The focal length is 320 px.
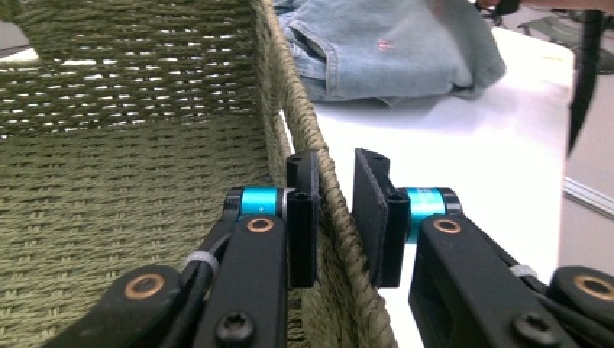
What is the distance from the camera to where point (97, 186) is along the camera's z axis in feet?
0.762

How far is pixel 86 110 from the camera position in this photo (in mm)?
259

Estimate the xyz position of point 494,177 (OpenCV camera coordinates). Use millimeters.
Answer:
(173, 4, 288)

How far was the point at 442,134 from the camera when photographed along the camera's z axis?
32.2 centimetres

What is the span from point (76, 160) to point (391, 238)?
0.263 m

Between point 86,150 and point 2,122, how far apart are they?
7.3 cm

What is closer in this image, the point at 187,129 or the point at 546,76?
the point at 187,129

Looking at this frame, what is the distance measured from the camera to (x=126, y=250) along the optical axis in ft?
0.676

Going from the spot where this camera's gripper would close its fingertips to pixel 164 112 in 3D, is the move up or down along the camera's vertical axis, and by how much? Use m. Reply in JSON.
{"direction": "up", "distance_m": 0.061}

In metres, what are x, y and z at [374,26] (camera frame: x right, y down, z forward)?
(0.072, -0.158, 0.337)

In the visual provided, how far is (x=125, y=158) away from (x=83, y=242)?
0.230 ft

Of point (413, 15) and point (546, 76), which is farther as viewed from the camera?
point (546, 76)

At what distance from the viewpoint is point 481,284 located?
5.5 cm

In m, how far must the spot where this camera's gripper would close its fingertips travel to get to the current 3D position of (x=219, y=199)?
0.137

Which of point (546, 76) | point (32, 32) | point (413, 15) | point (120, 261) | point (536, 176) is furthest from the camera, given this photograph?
point (546, 76)

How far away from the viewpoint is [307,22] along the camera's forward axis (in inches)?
13.36

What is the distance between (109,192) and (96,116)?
0.076 metres

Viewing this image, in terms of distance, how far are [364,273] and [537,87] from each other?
1.428 ft

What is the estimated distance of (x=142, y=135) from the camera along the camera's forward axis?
0.262m

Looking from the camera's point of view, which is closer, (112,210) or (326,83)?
(112,210)

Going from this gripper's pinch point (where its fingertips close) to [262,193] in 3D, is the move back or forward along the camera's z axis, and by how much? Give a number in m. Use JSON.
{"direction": "back", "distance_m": 0.024}

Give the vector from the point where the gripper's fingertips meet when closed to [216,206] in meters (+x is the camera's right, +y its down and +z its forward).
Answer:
(-0.074, 0.016, 0.111)

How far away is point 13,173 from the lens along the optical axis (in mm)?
236

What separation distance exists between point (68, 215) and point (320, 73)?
0.253m

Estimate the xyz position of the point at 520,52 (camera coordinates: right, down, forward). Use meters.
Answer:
(0.307, -0.174, 0.448)

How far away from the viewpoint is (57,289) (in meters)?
0.189

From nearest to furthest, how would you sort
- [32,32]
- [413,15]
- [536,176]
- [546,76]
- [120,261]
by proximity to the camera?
[120,261], [32,32], [536,176], [413,15], [546,76]
